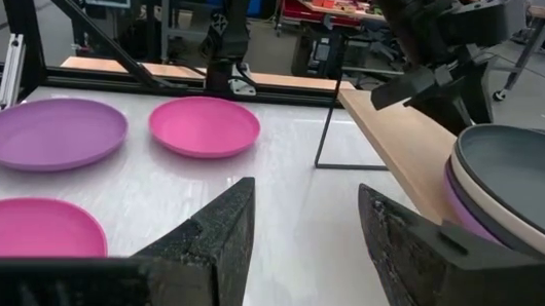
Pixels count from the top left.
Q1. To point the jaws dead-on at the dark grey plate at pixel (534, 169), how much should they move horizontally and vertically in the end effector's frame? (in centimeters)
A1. 22.8 right, 8.0 down

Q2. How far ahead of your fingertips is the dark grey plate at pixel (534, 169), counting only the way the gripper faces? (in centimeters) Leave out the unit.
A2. 17.0

